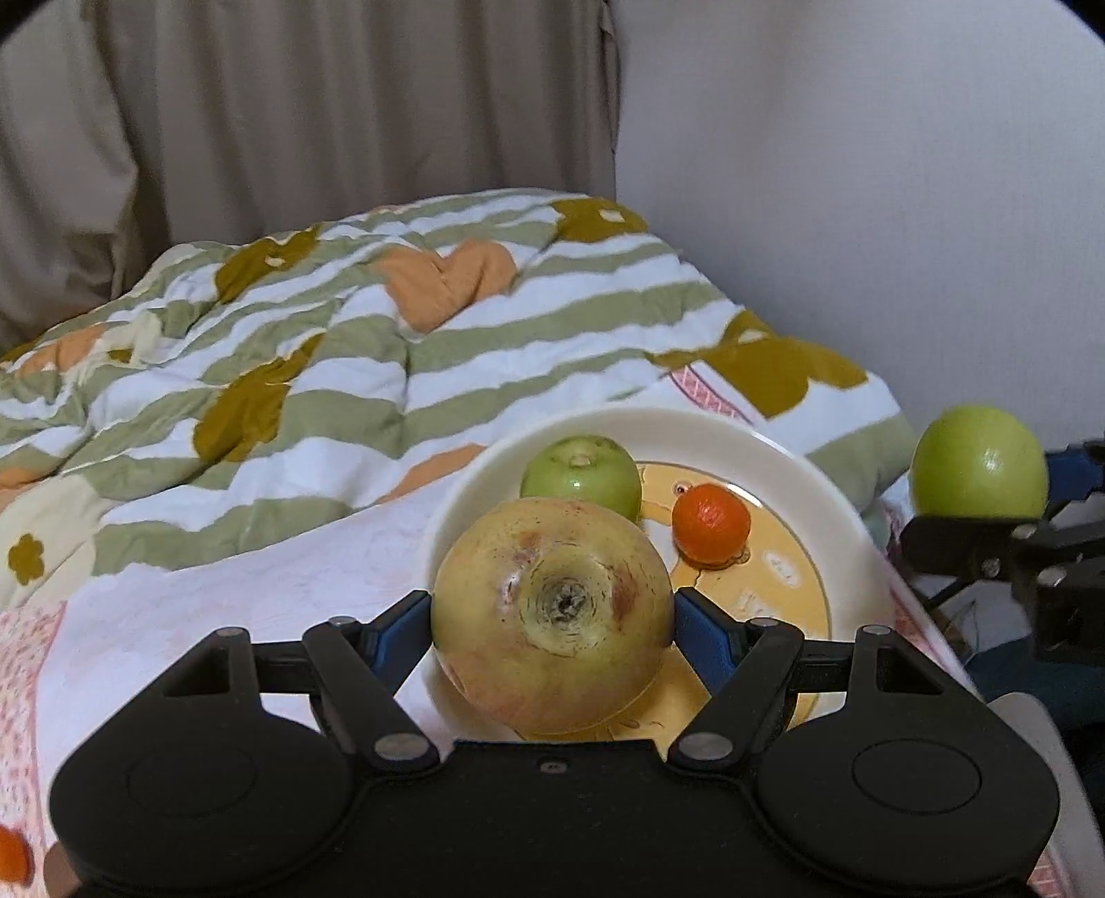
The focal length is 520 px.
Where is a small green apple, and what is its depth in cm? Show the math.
Position in the image: (592, 469)
Opposite edges: (531, 460), (640, 483)
Span in the image = √((640 - 531)² + (483 - 460)²) = 111 px
True span ≈ 4.7 cm
Depth = focal length · true span / span in the image = 520 · 4.7 / 111 = 22.0 cm
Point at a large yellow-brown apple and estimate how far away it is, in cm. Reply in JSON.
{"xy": [550, 612], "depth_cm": 12.0}
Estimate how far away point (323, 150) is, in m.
0.92
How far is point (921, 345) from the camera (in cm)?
57.3
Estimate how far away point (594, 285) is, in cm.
72.4
